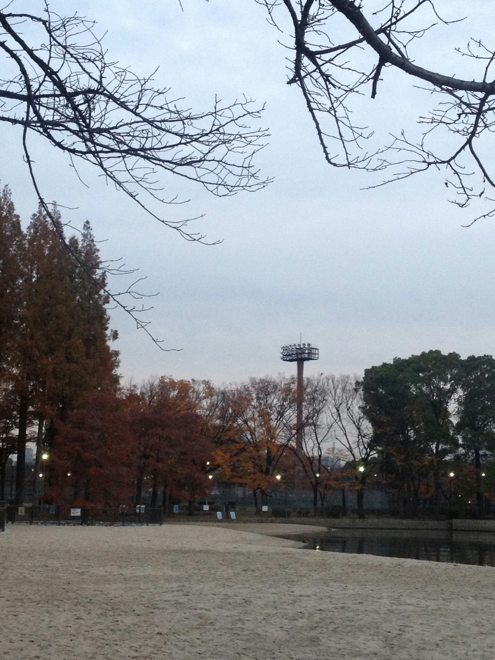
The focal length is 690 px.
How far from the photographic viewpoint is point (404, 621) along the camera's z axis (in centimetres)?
777

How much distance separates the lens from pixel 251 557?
47.3 ft

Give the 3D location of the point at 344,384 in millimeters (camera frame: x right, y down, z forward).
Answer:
(6935, 3860, 48781)

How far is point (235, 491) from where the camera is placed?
2264 inches

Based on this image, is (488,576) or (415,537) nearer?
(488,576)

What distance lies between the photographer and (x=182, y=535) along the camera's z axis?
71.4 ft

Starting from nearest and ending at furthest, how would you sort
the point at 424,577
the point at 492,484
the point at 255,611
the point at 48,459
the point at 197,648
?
the point at 197,648
the point at 255,611
the point at 424,577
the point at 48,459
the point at 492,484

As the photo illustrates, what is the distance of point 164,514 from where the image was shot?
38969mm

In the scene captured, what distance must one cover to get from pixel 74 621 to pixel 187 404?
35.4 meters

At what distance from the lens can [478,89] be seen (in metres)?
3.81

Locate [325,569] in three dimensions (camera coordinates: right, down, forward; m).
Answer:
(1.44, 4.41, 12.59)

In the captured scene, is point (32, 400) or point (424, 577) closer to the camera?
point (424, 577)

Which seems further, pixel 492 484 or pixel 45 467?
pixel 492 484

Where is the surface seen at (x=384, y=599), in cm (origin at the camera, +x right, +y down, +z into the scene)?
(185, 364, 925)

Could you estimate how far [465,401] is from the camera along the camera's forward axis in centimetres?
4547

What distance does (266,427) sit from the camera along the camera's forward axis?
140 ft

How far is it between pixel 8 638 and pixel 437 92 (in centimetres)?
564

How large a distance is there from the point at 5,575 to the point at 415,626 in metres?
6.01

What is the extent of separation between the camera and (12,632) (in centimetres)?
628

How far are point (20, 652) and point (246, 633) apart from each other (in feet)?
7.31

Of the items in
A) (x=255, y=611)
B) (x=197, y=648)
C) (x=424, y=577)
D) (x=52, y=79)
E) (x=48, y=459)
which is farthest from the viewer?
(x=48, y=459)

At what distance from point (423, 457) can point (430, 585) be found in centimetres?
3579

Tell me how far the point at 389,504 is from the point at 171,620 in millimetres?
46665
